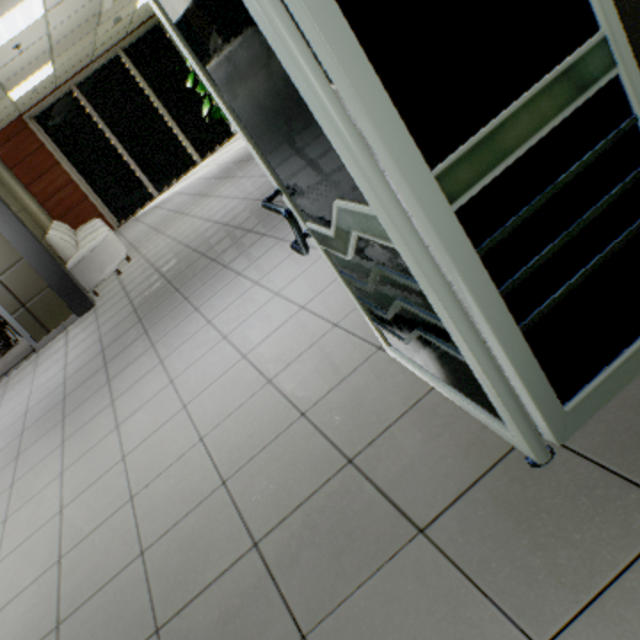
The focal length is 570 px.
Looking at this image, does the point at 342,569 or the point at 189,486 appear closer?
the point at 342,569

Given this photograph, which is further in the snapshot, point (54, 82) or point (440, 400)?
point (54, 82)

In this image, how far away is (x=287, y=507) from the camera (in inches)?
91.4

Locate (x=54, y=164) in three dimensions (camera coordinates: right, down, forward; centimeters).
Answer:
(-620, -363, 1250)

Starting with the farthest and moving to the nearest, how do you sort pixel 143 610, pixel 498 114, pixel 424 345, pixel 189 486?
pixel 189 486, pixel 143 610, pixel 424 345, pixel 498 114

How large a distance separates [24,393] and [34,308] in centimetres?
168

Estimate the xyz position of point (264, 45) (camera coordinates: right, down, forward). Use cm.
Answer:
(-14, -68, 140)

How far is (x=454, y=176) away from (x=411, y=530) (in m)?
1.13

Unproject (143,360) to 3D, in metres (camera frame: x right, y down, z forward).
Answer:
(-1.53, 0.34, 4.74)

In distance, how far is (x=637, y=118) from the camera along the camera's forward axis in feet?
5.70

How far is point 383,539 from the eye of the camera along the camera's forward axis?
1.95 metres

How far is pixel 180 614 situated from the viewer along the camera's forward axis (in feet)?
7.10

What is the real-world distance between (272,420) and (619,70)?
78.9 inches

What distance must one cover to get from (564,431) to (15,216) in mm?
7223

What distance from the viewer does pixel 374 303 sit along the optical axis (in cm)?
237

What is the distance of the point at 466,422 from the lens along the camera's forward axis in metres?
2.18

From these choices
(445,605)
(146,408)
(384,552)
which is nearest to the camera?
(445,605)

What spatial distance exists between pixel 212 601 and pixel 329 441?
0.79 metres

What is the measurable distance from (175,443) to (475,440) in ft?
6.05

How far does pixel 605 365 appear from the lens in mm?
1931

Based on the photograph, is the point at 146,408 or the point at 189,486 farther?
the point at 146,408

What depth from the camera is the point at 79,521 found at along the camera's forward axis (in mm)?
3158

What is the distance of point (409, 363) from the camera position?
249 cm
